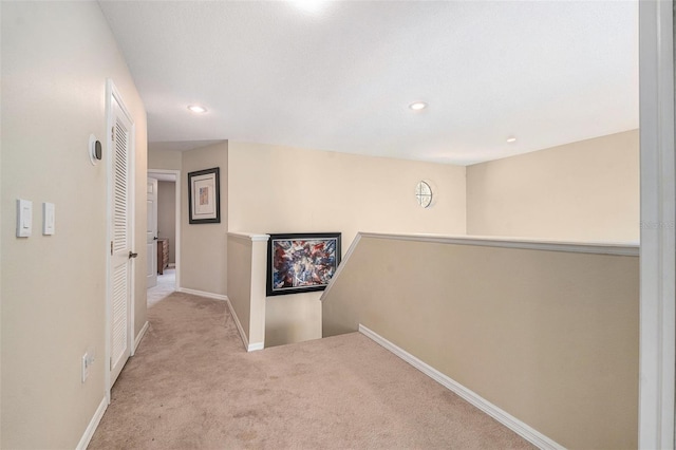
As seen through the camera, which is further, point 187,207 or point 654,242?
point 187,207

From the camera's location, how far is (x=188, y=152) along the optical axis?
190 inches

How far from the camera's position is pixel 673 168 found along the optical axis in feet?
2.05

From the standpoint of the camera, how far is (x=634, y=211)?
12.6 feet

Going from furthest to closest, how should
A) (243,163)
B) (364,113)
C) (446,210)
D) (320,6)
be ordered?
1. (446,210)
2. (243,163)
3. (364,113)
4. (320,6)

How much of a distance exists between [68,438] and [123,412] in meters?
0.50

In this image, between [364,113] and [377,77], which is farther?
[364,113]

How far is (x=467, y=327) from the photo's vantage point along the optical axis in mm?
1885

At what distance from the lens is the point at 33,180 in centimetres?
102

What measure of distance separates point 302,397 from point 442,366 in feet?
3.14

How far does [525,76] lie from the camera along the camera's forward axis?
2.48m

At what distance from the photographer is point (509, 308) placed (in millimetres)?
1628

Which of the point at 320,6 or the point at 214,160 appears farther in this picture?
the point at 214,160

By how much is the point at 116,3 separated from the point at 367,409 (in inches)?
107

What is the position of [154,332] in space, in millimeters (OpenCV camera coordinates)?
(-1852, 1084, 3045)

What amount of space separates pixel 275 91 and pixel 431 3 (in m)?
1.54

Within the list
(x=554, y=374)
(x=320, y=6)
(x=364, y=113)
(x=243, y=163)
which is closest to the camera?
(x=554, y=374)

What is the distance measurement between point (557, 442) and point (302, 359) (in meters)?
1.67

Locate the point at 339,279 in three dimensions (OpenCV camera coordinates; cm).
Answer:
(2, 66, 366)

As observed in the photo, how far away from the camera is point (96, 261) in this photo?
165 centimetres

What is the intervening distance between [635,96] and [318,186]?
3829 mm

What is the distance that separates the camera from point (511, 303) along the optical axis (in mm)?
1618

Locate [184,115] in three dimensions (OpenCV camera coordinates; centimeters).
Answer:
(-169, -121, 332)
